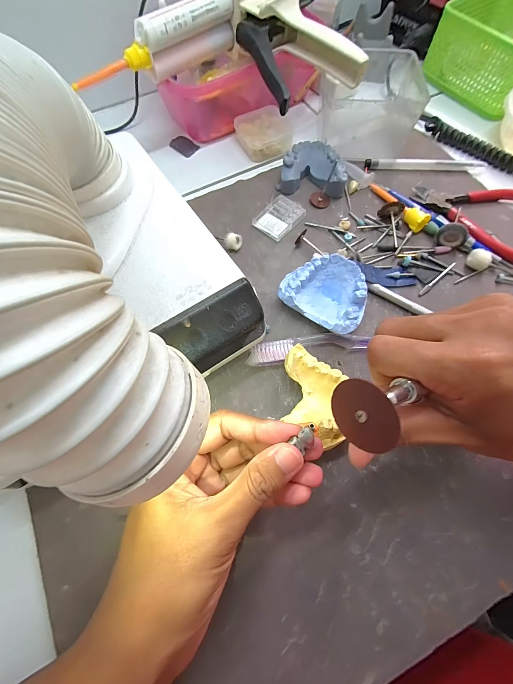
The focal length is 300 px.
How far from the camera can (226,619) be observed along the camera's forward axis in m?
0.18

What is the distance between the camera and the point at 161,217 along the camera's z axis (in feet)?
0.70

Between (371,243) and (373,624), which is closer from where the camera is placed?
(373,624)

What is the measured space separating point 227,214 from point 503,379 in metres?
0.26

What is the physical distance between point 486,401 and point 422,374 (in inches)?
1.04

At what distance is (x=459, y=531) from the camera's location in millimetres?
196

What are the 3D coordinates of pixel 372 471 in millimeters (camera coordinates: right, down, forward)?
(83, 92, 211)

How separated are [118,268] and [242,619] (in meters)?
0.23

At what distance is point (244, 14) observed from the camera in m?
0.28

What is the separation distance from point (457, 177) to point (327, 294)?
8.64 inches

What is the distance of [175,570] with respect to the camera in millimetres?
128

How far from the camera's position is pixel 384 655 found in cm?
17.3

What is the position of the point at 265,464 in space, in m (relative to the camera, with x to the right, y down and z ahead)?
(0.005, 0.064, 0.154)

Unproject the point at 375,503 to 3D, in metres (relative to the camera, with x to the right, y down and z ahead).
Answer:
(0.082, 0.111, 0.202)

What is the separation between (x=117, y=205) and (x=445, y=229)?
27.6 cm

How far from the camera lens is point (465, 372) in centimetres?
12.7

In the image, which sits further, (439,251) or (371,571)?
(439,251)

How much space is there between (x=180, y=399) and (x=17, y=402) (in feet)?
0.15

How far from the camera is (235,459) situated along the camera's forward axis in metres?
0.18

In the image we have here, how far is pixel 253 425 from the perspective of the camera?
164mm

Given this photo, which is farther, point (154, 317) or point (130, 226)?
point (130, 226)
